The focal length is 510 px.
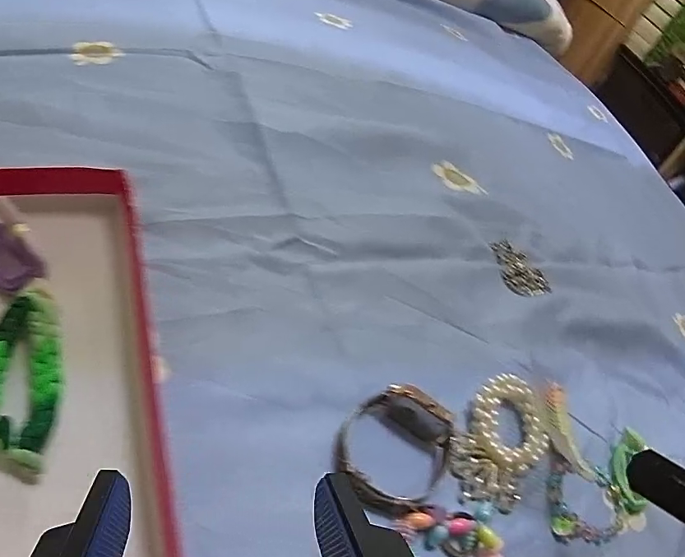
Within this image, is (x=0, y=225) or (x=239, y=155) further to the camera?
(x=239, y=155)

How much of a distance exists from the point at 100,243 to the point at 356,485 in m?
0.18

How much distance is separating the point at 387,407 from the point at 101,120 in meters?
0.27

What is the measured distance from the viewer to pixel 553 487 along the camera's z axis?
0.861ft

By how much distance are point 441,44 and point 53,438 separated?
0.76m

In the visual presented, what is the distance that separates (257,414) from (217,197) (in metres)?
0.15

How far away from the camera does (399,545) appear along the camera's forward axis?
0.288ft

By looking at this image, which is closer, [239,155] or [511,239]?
[239,155]

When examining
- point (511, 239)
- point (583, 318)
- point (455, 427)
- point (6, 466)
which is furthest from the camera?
point (511, 239)

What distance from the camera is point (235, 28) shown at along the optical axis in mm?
484

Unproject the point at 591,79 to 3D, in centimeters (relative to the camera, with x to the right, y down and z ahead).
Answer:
(112.8, -88.6, 191.8)

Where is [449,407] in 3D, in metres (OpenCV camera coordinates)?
(0.061, 0.068, 0.270)

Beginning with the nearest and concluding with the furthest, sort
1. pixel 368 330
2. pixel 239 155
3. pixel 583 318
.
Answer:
pixel 368 330 → pixel 239 155 → pixel 583 318

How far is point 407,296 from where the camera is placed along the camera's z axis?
1.038 feet

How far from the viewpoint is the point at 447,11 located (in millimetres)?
871

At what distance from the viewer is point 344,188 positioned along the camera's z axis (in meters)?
0.36

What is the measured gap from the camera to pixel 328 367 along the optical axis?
254 millimetres

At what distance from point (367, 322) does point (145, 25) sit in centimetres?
36.4

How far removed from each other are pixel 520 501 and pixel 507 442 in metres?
0.04

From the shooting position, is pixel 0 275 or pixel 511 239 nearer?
pixel 0 275

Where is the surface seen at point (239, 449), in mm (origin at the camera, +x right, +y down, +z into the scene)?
(-43, 73, 205)

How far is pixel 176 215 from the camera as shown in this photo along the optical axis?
0.28 m

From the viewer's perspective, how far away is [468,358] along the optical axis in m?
0.30
